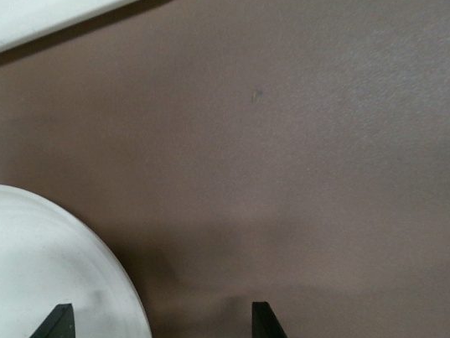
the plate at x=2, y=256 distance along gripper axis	41 millimetres
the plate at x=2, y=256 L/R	left
